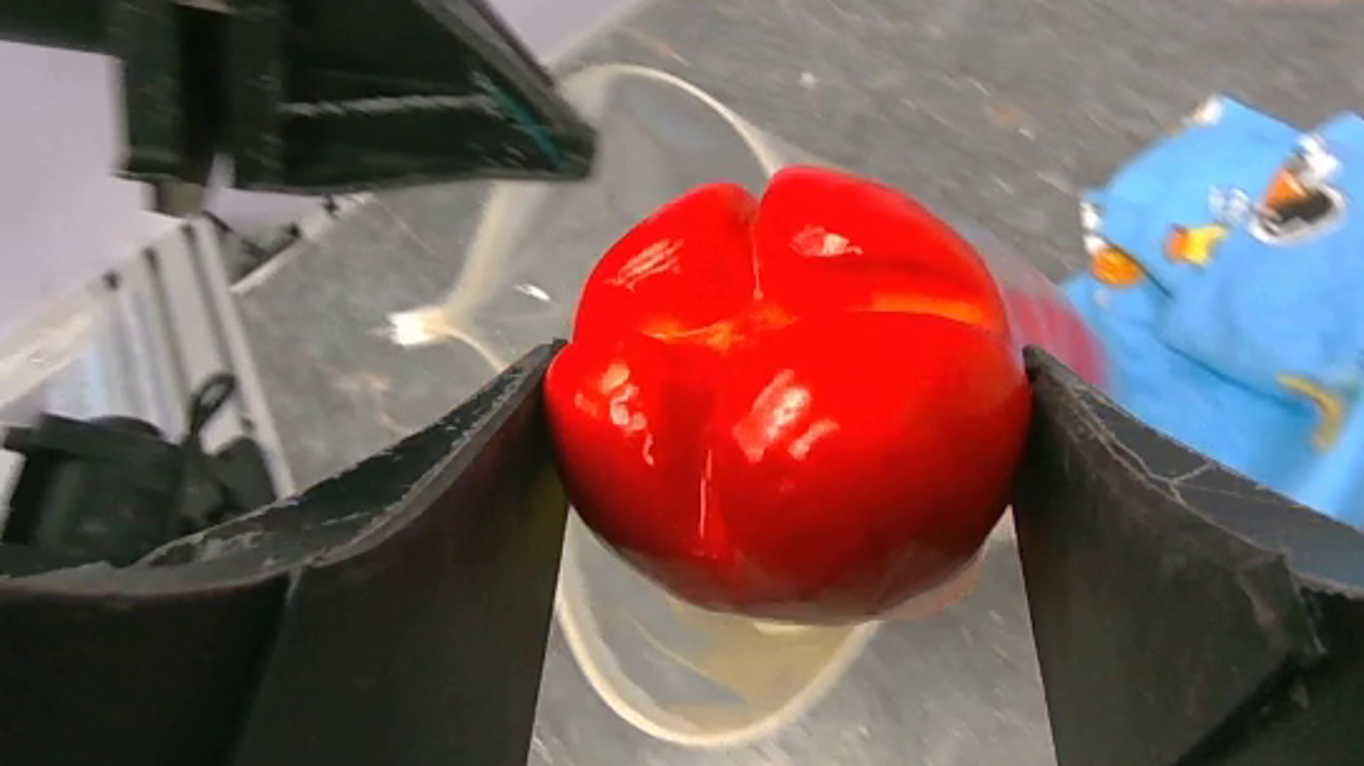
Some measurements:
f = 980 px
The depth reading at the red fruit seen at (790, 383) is 4.2 inches.
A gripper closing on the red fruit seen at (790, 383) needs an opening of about 2.2 inches.
